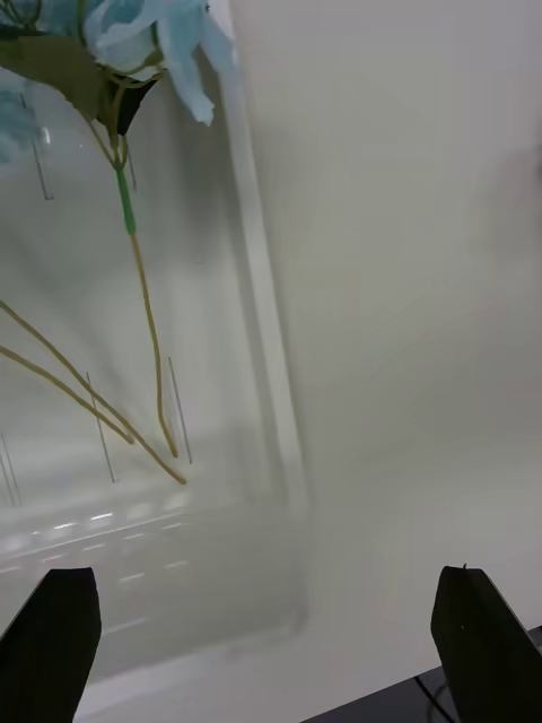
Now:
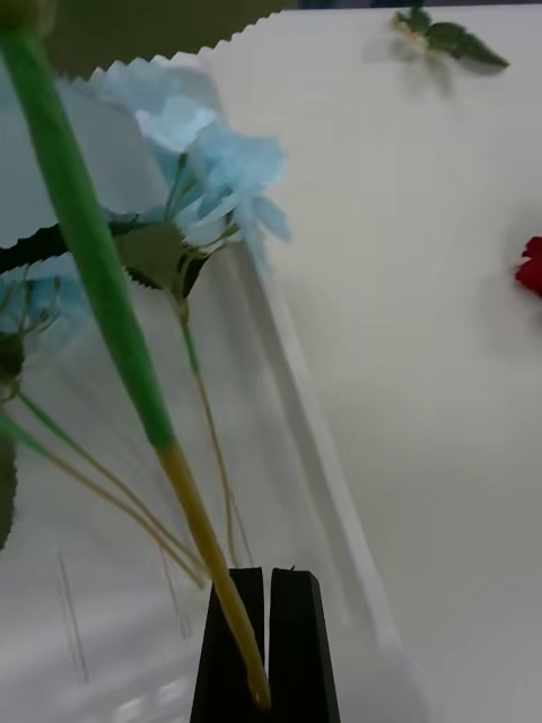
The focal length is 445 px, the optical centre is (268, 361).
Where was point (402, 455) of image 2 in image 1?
[355, 341]
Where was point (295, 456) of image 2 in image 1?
[240, 330]
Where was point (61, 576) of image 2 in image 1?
out of view
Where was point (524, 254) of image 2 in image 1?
out of view
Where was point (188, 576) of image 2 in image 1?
[119, 431]
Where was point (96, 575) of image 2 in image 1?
[29, 420]
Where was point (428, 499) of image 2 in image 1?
[371, 387]
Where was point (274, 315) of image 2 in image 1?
[233, 170]
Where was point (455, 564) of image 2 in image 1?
[383, 447]
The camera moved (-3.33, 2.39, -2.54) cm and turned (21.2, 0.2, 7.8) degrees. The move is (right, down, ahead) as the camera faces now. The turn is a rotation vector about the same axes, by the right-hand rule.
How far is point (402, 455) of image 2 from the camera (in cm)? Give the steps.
Same point in image 1: (355, 341)
Lens distortion: small
With the camera's turn undone = (355, 341) rotated by (-21.2, -0.2, -7.8) degrees = (366, 498)
Shift in y = 498 - 455 = 43 px
Pixels from centre = 498 - 361 = 137 px
Depth = (focal length * move down - pixels from centre * move ahead) / shift = (445 * 2.39 - 137 * (-2.54)) / 43 = (1063.55 - (-347.98)) / 43 = 1411.53 / 43 = 32.8 cm
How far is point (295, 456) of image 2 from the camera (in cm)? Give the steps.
Same point in image 1: (240, 330)
Lens distortion: small
With the camera's turn undone = (240, 330) rotated by (-21.2, -0.2, -7.8) degrees = (245, 503)
Shift in x = 245 - 295 = -50 px
Pixels from centre = 245 - 268 = -23 px
Depth = (focal length * move right - pixels from centre * move ahead) / shift = (445 * (-3.33) - (-23) * (-2.54)) / (-50) = (-1481.85 - 58.42) / (-50) = -1540.27 / (-50) = 30.8 cm
